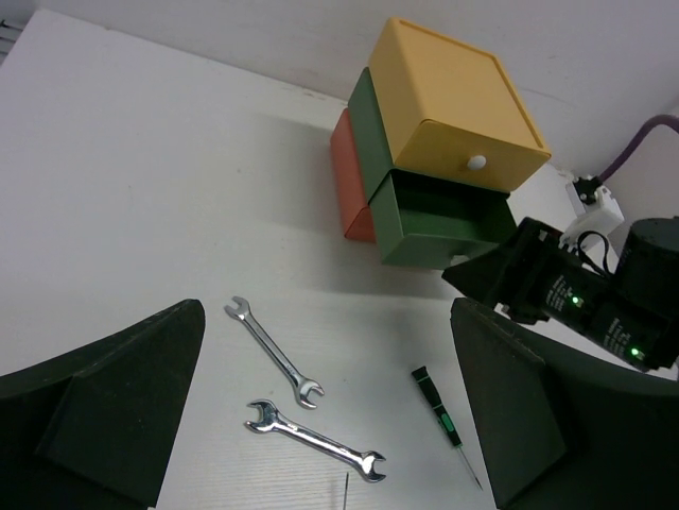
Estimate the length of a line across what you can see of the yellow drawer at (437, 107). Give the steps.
True size ~ 23.1 cm
Edge pixels: (373, 82), (548, 151)
Size in pixels = sqrt((548 - 373)**2 + (151 - 82)**2) = 188 px
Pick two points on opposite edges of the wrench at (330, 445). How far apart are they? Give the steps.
True size ~ 12.5 cm
Edge pixels: (261, 415), (372, 464)
Size in pixels = sqrt((372 - 261)**2 + (464 - 415)**2) = 121 px
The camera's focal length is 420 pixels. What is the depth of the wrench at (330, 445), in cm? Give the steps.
Depth = focal length * true size / size in pixels = 420 * 12.5 / 121 = 43.4 cm
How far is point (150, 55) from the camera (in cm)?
63.7
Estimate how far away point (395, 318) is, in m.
0.537
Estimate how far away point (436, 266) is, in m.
0.500
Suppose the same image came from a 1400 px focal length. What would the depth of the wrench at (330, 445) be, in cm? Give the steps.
Depth = focal length * true size / size in pixels = 1400 * 12.5 / 121 = 144.6 cm
